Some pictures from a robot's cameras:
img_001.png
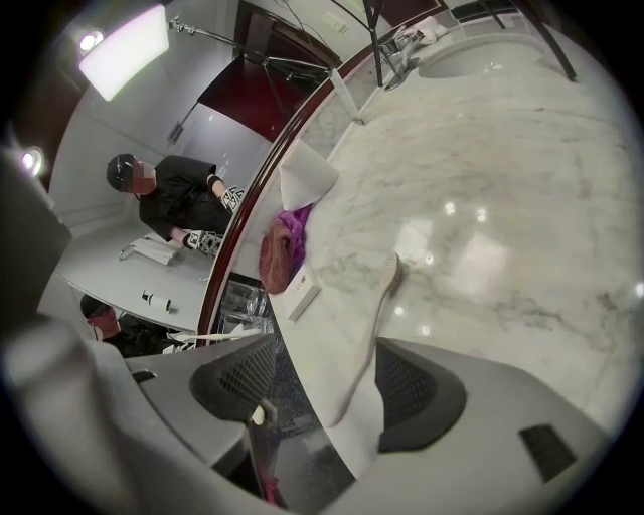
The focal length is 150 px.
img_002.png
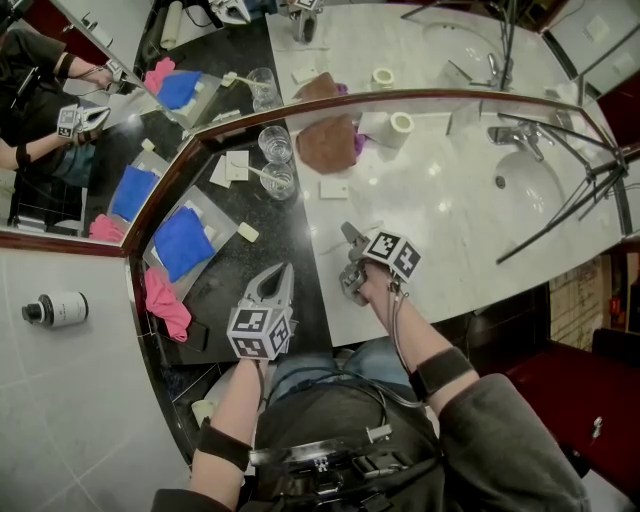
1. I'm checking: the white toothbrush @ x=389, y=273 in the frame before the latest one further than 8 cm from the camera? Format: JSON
{"value": true}
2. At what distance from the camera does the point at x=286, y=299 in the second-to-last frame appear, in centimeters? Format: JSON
{"value_cm": 23.8}
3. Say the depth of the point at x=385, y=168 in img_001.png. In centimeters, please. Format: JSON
{"value_cm": 18.5}
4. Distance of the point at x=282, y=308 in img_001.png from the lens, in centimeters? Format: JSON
{"value_cm": 27.4}
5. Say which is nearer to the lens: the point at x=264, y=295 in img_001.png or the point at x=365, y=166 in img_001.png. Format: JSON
{"value": "point at x=365, y=166 in img_001.png"}
